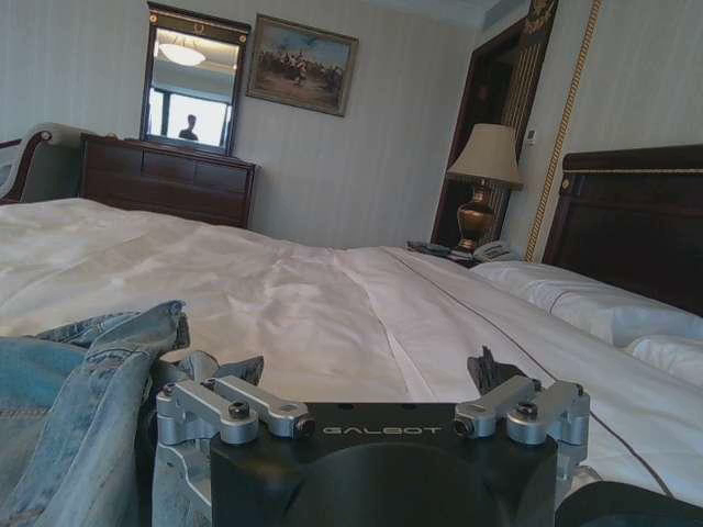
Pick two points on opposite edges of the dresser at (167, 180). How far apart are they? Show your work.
True size ≈ 114.1 cm
Endpoints: (83, 166), (251, 194)
Size in pixels = sqrt((251 - 83)^2 + (194 - 166)^2) = 170 px
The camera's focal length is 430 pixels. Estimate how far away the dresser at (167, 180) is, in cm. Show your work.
Distance from the camera = focal length * true size / size in pixels = 430 * 114.1 / 170 = 288.6 cm
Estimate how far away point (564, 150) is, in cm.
214.5
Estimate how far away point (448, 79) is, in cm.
357.5
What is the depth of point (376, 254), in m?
1.420
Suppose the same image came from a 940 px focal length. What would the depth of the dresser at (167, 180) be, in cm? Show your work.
Distance from the camera = focal length * true size / size in pixels = 940 * 114.1 / 170 = 630.9 cm
